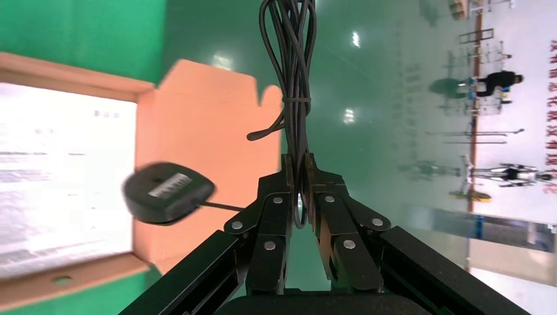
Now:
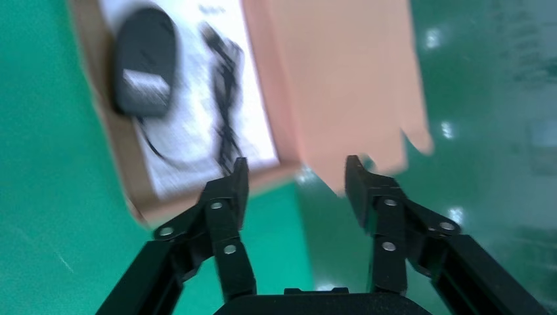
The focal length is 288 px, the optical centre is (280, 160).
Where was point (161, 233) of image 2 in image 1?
on the gripper
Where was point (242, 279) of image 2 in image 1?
on the gripper
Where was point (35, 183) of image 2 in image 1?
out of view
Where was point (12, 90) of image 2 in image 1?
out of view
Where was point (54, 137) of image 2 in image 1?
out of view
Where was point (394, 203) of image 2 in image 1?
on the gripper
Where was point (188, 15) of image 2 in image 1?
[91, 154]
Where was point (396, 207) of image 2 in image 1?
on the gripper
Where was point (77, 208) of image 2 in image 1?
out of view
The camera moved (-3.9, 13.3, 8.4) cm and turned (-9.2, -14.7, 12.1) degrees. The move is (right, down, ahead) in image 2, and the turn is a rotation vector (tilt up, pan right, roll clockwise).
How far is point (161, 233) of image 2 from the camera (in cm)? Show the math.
Same point in image 1: it moves with the camera, so can't triangulate
Depth by eye ≈ 10.1 cm
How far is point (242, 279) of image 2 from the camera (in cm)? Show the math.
Same point in image 1: it moves with the camera, so can't triangulate
Depth by eye ≈ 8.2 cm
